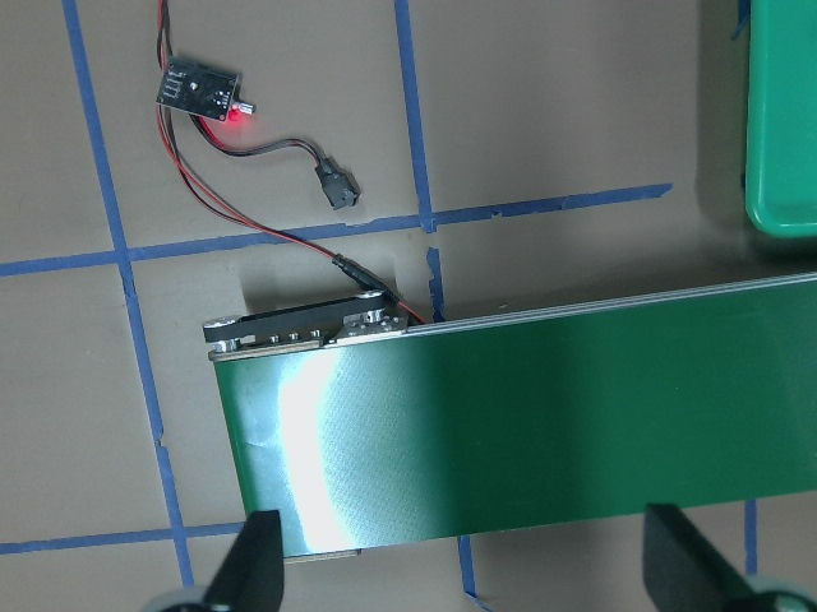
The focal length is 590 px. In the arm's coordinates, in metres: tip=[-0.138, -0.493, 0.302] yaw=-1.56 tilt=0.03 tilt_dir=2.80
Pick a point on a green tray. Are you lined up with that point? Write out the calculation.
Green tray: pixel (781, 134)
Going straight down, the gripper lands at: (436, 344)
Error right in the image ≈ 0.258 m
Error up in the image ≈ 0.140 m
Image right, in the arm's axes = (cos(yaw), sin(yaw)) = (cos(-1.56), sin(-1.56)) = (0.011, -1.000)
Image up, in the arm's axes = (-sin(yaw), cos(yaw)) = (1.000, 0.011)
Move = error right * image right + error up * image up = 0.258 * (0.011, -1.000) + 0.140 * (1.000, 0.011) = (0.143, -0.256) m
Goal = tip + move = (-0.138, -0.493) + (0.143, -0.256) = (0.005, -0.749) m
Distance to move = sqrt(0.143^2 + (-0.256)^2) = 0.293 m
Lined up (within 0.02 m)? 0.293 >= 0.02, so no
